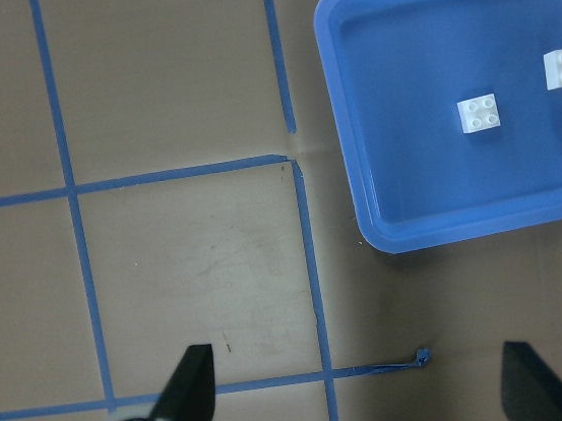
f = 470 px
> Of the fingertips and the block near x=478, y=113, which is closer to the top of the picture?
the block near x=478, y=113
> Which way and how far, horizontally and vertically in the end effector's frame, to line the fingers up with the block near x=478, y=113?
13.6 cm to the right; 8.7 cm up
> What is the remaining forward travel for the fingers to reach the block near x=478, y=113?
~31.5 cm
